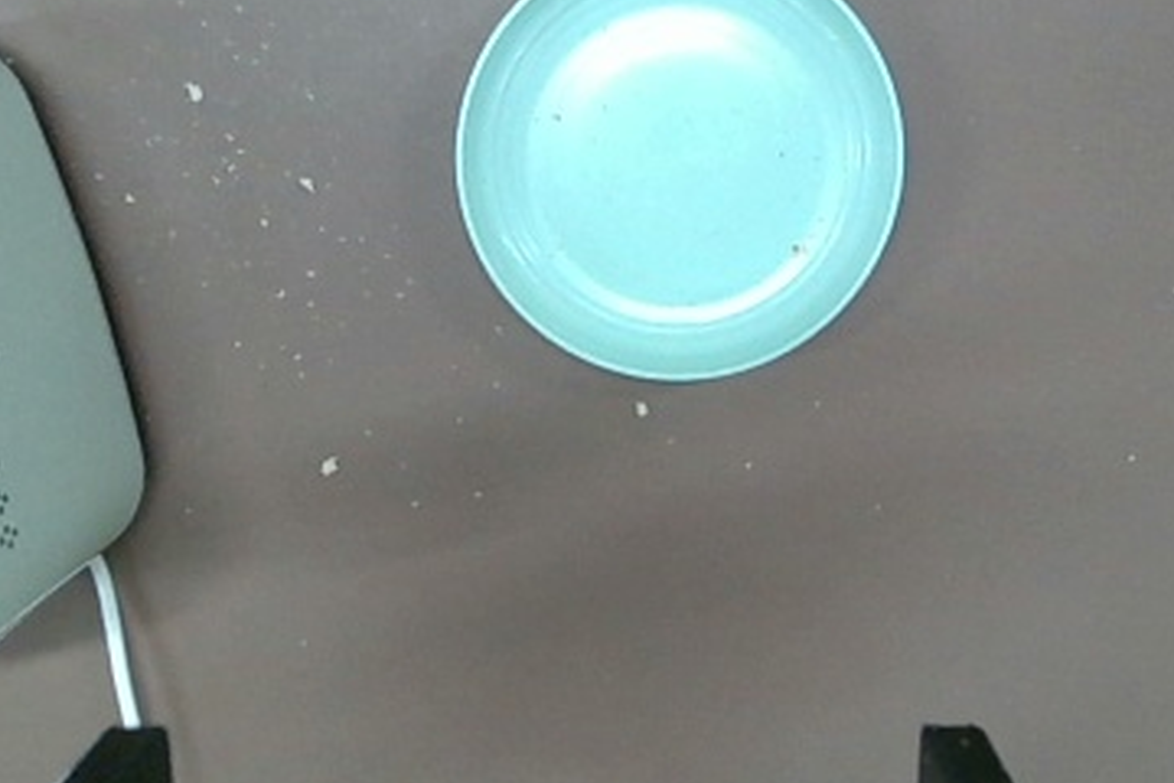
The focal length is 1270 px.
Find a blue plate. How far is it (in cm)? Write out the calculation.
Position in the image: (679, 115)
Edges: (522, 314), (836, 0)
Size in the image = sqrt((836 - 522)^2 + (314 - 0)^2) = 444 px
True size: about 19.7 cm
Distance from the camera = focal length * true size / size in the image = 1270 * 19.7 / 444 = 56.3 cm
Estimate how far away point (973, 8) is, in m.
0.574
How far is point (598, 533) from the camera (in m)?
0.608
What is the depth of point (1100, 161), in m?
0.585
